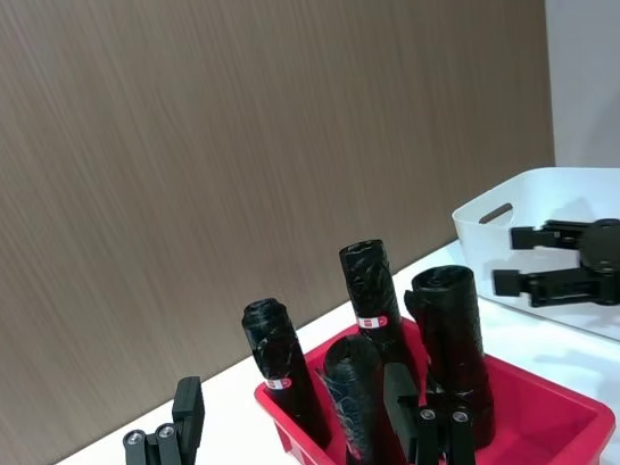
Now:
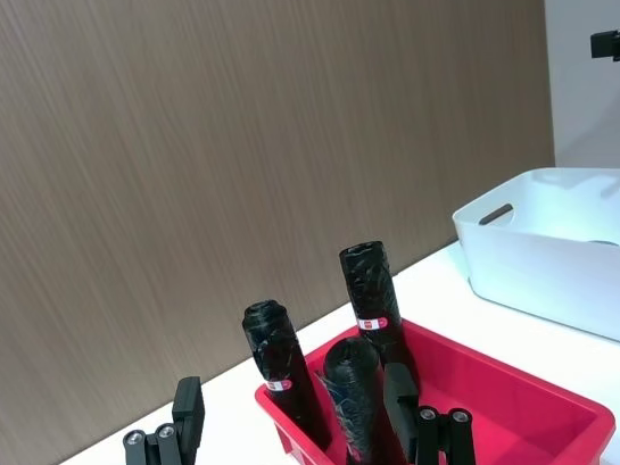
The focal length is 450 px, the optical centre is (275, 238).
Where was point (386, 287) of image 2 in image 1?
[386, 285]
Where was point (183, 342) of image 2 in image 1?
[183, 341]
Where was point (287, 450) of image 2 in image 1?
[286, 449]
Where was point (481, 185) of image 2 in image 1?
[481, 184]
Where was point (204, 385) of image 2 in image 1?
[204, 384]
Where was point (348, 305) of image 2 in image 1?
[348, 303]
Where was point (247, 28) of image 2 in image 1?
[247, 27]
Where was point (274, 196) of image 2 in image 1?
[274, 194]
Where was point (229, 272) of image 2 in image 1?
[228, 271]
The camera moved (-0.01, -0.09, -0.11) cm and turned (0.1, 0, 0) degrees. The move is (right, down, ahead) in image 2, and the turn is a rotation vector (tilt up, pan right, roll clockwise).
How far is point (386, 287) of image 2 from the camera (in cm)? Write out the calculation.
Match in image 1: (386, 285)
Lens distortion: small
With the camera's turn undone = (386, 285) rotated by (-0.1, 0, 0) degrees = (386, 286)
Shift in y = 286 - 287 = -1 px, too small to triangulate
Estimated depth ~ 44.4 cm
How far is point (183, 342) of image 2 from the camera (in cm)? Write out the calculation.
Match in image 1: (183, 341)
Lens distortion: small
With the camera's turn undone = (183, 341) rotated by (-0.1, 0, 0) degrees = (183, 342)
Shift in x = 183 - 183 = 0 px, too small to triangulate
Estimated depth ~ 58.5 cm
